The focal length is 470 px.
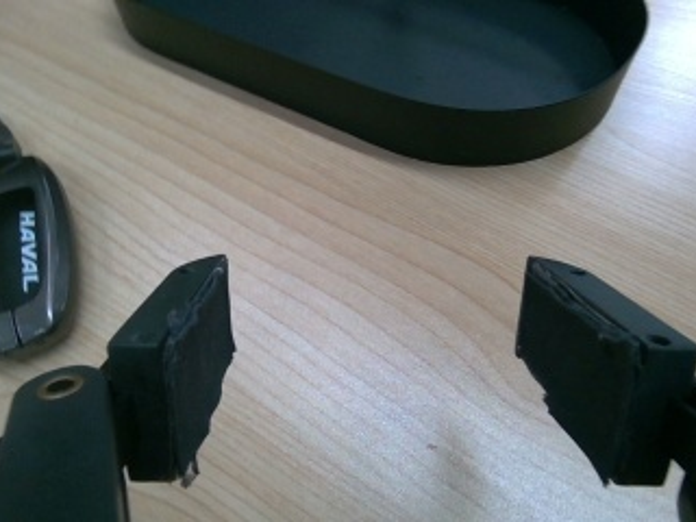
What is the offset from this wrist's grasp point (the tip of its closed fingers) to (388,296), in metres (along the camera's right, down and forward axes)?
(0.009, 0.006, 0.056)

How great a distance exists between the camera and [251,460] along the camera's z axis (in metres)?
0.139

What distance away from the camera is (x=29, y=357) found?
15.9 centimetres

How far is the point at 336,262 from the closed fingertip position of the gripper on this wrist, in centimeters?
6.6

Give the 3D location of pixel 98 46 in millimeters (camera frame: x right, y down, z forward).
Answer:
(-142, -122, 264)

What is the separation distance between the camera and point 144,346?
6.4cm

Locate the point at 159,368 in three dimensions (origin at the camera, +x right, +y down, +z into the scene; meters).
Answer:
(-0.026, 0.015, 0.065)

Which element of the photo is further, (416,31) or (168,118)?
(416,31)

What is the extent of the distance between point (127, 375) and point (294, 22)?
253mm

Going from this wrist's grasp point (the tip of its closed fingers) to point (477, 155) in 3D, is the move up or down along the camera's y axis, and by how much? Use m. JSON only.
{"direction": "up", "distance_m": 0.050}

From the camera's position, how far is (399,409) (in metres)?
0.147

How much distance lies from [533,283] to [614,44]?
20.3cm

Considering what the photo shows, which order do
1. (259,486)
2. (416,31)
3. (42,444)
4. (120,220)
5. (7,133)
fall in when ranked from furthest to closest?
1. (416,31)
2. (7,133)
3. (120,220)
4. (259,486)
5. (42,444)

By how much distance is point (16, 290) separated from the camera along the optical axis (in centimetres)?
15.9

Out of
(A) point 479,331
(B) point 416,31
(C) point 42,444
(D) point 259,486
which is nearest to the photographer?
(C) point 42,444

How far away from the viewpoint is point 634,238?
0.592ft

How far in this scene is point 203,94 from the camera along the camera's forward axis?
236mm

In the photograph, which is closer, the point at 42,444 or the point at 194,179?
the point at 42,444

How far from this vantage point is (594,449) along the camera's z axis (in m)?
0.077

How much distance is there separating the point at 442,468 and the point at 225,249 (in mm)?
109

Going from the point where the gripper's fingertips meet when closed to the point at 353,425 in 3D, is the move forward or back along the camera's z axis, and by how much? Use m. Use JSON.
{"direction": "forward", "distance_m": 0.032}

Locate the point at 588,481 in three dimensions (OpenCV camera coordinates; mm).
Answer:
(68, 62, 134)

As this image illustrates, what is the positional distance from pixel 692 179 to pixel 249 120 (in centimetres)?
19.3

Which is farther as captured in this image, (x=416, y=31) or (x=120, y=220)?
(x=416, y=31)

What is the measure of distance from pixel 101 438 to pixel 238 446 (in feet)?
0.311

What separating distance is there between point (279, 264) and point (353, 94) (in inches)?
3.10

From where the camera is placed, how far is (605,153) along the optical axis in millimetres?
206
